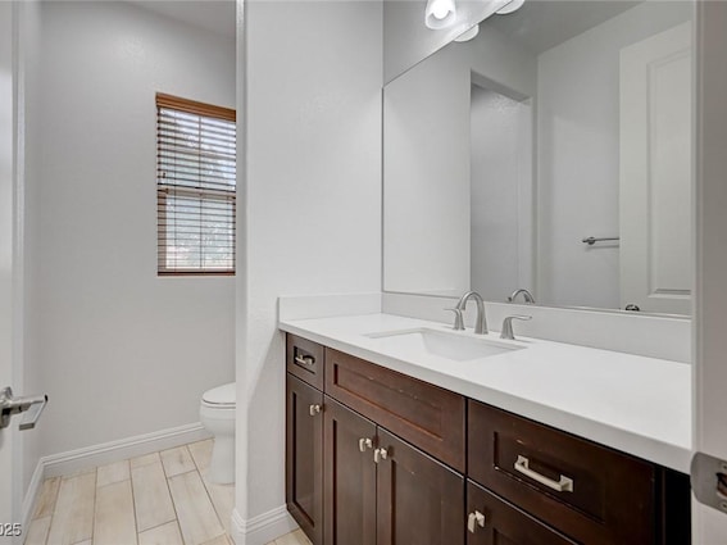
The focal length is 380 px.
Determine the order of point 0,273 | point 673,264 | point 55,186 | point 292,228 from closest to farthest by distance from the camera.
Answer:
point 0,273 → point 673,264 → point 292,228 → point 55,186

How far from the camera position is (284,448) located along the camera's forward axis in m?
1.69

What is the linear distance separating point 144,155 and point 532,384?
2.45m

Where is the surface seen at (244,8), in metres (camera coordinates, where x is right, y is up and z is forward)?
(-0.49, 1.09, 1.58)

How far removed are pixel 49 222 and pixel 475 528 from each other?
7.94 feet

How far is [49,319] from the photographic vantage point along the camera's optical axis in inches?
80.5

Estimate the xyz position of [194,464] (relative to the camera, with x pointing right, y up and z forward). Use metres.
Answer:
(-0.98, -1.12, 2.21)

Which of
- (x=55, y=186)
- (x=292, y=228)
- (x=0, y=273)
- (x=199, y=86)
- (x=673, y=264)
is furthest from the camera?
(x=199, y=86)

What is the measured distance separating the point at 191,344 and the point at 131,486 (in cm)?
83

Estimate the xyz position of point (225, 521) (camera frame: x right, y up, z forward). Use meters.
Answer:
(-0.63, -1.13, 1.73)

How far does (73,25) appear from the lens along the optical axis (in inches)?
82.7

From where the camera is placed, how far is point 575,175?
1.30 meters

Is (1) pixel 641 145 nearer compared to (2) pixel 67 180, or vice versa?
(1) pixel 641 145

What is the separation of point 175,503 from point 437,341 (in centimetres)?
151

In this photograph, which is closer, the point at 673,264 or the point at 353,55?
the point at 673,264

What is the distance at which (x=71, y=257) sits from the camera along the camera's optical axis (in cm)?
210

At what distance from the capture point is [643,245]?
115 centimetres

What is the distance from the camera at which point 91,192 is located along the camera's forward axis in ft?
7.08

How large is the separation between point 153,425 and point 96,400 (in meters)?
0.35

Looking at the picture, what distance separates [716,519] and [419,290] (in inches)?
59.9

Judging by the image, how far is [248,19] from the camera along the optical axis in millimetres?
1570

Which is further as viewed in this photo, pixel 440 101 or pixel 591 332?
pixel 440 101

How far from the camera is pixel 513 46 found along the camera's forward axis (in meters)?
1.48
